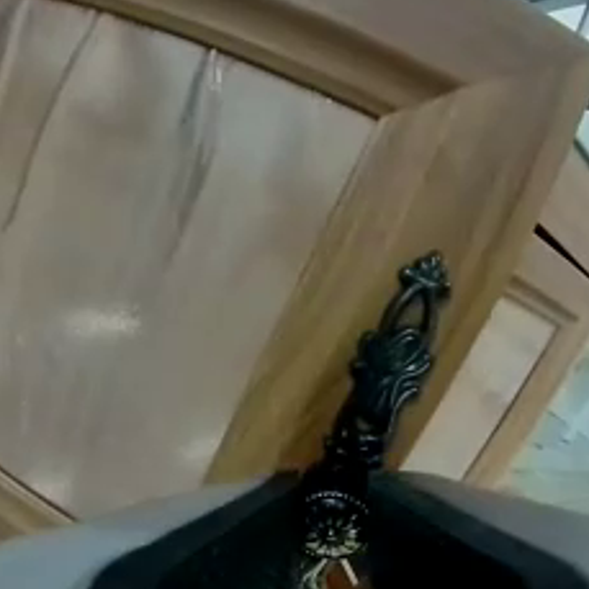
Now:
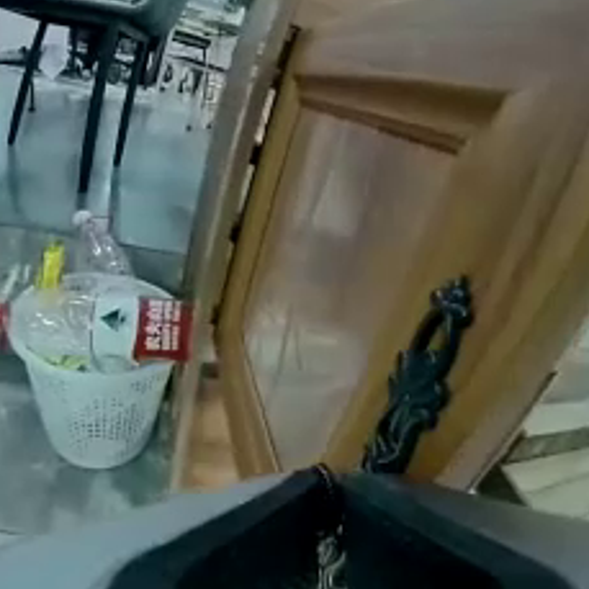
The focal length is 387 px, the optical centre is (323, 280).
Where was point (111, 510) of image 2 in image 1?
out of view
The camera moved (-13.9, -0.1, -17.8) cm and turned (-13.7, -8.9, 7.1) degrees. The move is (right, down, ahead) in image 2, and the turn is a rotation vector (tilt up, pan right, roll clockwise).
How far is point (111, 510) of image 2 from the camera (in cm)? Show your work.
In image 1: out of view, so can't triangulate
Depth ≈ 52.6 cm
